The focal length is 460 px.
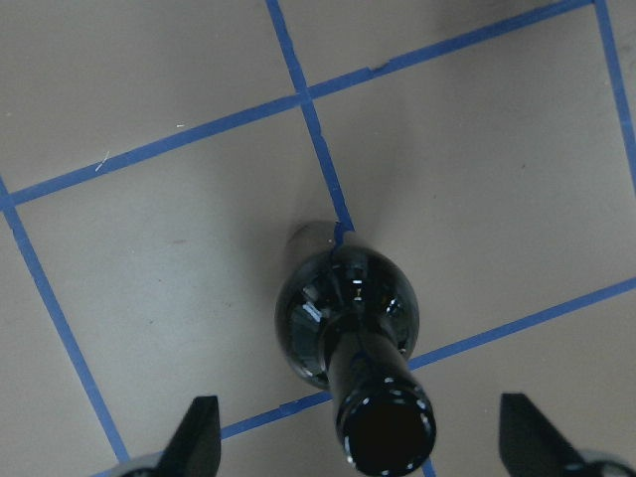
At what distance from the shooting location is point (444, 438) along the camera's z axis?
16.11 inches

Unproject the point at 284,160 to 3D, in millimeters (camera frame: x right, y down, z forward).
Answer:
(-29, -60, 360)

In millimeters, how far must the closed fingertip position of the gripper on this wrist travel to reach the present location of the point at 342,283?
63

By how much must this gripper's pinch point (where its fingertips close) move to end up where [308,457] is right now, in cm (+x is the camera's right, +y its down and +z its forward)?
(-2.4, 13.4, 24.1)

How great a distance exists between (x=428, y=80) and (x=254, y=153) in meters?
0.147

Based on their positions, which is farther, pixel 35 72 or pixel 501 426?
pixel 35 72

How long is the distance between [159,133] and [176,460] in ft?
0.941

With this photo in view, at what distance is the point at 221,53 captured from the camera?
1.127ft

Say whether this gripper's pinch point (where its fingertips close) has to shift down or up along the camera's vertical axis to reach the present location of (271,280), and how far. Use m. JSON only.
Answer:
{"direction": "up", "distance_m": 0.023}

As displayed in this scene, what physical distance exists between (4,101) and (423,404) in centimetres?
36.6

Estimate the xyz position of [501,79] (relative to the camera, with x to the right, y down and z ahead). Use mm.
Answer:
(141, -124, 363)

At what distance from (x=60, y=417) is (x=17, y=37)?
0.299m

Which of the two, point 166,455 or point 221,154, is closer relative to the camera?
point 166,455

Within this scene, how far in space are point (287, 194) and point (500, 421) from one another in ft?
0.829

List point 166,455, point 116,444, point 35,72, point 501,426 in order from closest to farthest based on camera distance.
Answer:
point 166,455
point 501,426
point 35,72
point 116,444

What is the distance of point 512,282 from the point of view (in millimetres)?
390

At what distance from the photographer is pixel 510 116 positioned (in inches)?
14.48

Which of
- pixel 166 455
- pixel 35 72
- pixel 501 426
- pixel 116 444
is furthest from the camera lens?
pixel 116 444

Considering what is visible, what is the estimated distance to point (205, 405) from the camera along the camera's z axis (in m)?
0.137

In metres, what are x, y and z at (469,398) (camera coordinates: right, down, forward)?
(0.130, 0.142, 0.405)

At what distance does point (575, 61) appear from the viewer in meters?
0.365

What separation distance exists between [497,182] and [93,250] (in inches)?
12.87

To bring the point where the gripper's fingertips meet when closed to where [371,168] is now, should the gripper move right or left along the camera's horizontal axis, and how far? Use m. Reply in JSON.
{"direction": "right", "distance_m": 0.027}

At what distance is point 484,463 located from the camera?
16.38 inches

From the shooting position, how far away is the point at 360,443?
131 millimetres

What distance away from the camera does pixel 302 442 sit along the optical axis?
399mm
